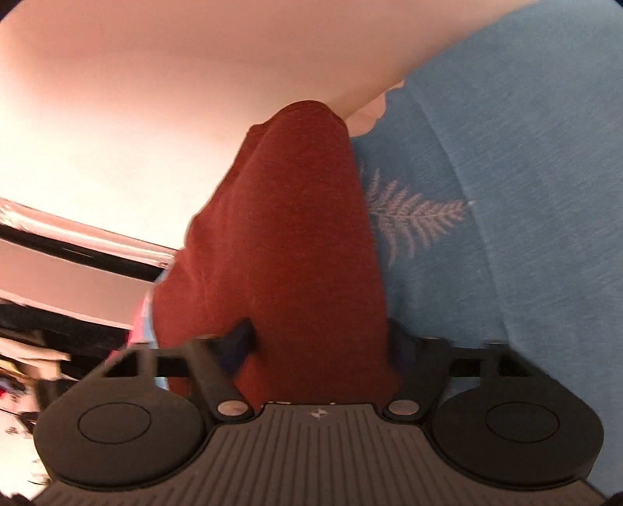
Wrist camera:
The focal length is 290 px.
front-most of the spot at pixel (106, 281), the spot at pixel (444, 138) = the spot at pixel (444, 138)
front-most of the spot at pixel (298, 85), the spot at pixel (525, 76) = the spot at pixel (525, 76)
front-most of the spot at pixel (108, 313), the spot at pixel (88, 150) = the spot at pixel (88, 150)
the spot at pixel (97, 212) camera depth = 33.1cm
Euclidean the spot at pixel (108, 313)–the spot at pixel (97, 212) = 109.1cm
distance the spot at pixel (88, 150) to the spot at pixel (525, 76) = 38.0cm
